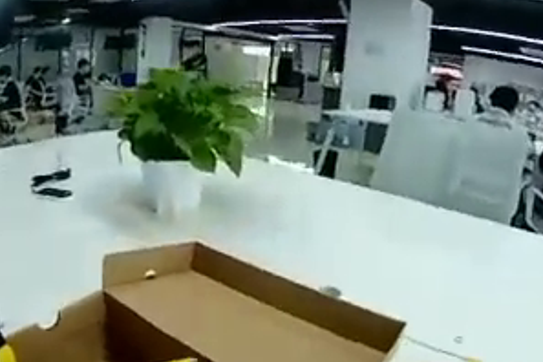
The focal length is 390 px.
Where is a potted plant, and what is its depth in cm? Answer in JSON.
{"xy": [187, 123], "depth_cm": 76.2}
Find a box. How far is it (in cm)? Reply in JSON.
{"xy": [289, 353], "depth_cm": 34.4}
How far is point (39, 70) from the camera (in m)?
4.620
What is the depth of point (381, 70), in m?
5.063
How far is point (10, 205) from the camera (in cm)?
78.1
